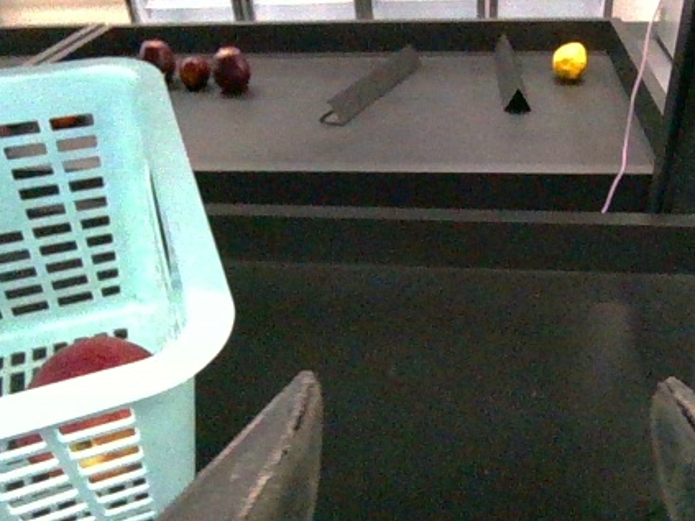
If the hand keeps moving straight where it points, how far until the fingertips are level with the basket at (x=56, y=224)? Answer in a sentence.
Answer: In the pointing direction, the distance still to close between the jaws and the basket is 12.8 inches.
how much to nudge the hand left or right for the basket
Answer in a sentence.
Answer: The side-to-side move that centers the gripper on the basket is 10.6 inches left.
